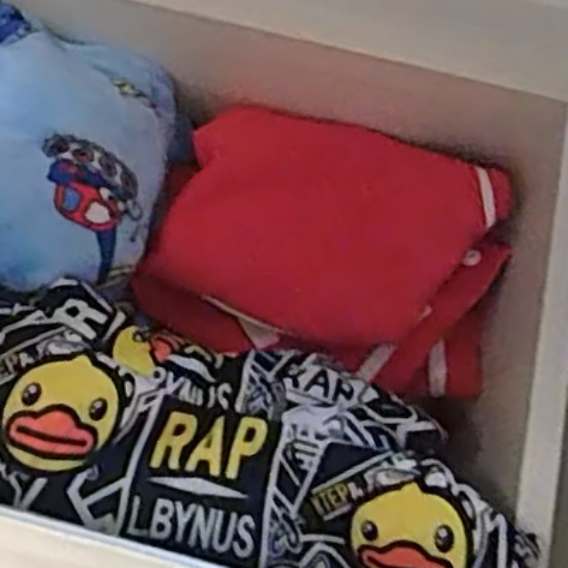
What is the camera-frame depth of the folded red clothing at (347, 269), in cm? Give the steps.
Edges: (166, 202), (494, 286)
Real size across the line of sight ≈ 23.1 cm
Size in pixels = √((494 - 166)² + (286 - 202)²) = 339 px
Focal length ≈ 860 px
Depth = focal length · real size / size in pixels = 860 · 23.1 / 339 = 58.6 cm
